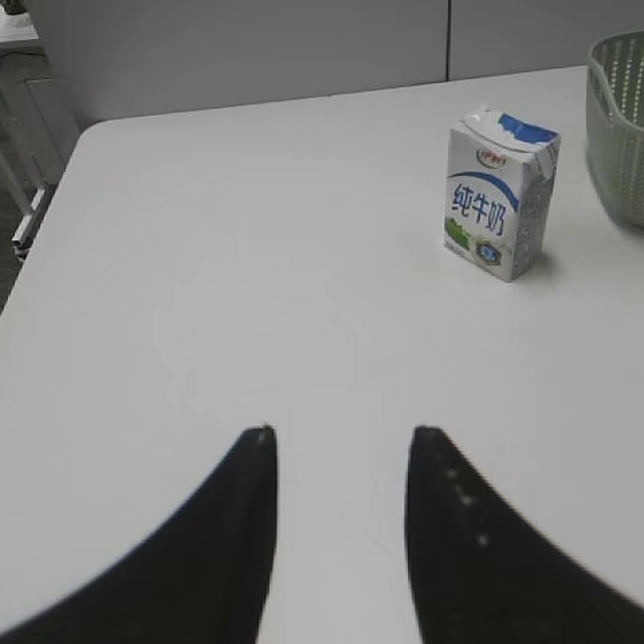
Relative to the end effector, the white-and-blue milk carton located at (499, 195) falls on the right.
